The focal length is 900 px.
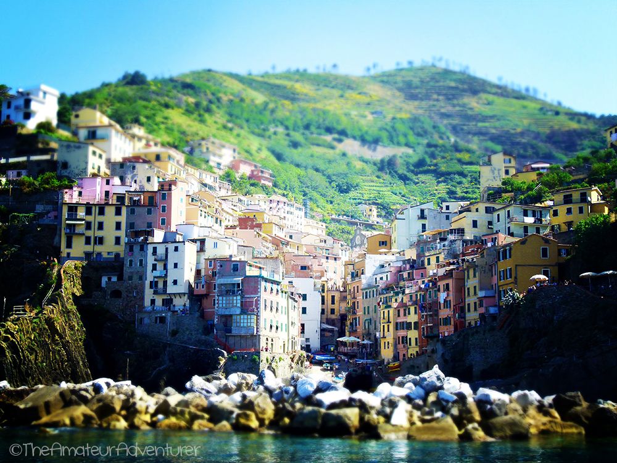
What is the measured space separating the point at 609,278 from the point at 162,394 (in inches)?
1322

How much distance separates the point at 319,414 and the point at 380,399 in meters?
5.28

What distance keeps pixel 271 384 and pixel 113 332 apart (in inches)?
838

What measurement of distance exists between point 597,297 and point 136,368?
38.6m

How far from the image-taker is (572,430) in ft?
174

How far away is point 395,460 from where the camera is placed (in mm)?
45125

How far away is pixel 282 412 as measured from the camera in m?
56.6

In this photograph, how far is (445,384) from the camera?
5847cm

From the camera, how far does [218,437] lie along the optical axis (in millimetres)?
52062

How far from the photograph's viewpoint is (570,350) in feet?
205

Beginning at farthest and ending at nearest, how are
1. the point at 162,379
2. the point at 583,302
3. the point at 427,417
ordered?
the point at 162,379 > the point at 583,302 > the point at 427,417

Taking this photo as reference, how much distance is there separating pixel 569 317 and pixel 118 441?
32.9 metres

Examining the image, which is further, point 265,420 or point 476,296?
point 476,296

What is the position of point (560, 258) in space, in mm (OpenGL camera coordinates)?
(20529, -2236, -73688)

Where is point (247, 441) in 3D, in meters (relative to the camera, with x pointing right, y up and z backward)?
(-3.46, -11.82, -51.03)

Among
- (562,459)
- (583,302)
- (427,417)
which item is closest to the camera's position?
(562,459)

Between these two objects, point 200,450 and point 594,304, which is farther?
point 594,304

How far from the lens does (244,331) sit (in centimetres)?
7819

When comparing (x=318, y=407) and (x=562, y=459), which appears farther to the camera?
(x=318, y=407)

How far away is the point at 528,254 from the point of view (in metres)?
72.8

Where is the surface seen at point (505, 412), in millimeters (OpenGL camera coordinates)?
(11651, -10703, -53469)

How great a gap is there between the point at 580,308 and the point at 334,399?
783 inches

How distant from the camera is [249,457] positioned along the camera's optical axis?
45750 mm
